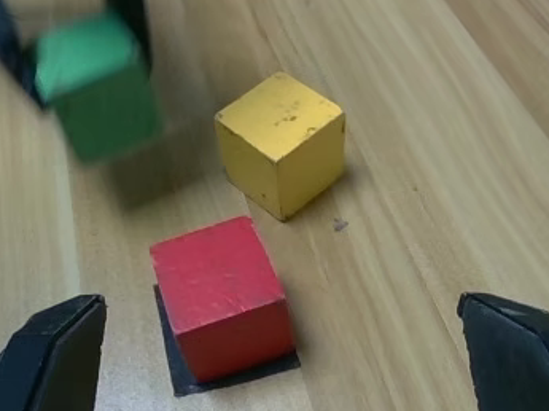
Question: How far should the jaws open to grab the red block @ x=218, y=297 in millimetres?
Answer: 40 millimetres

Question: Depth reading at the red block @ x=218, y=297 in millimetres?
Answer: 215 millimetres

